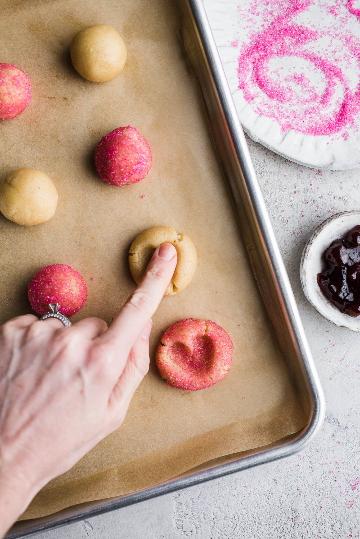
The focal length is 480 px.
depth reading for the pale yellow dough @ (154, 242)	286 millimeters.
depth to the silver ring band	264 millimeters.
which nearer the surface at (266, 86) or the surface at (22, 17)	The surface at (22, 17).
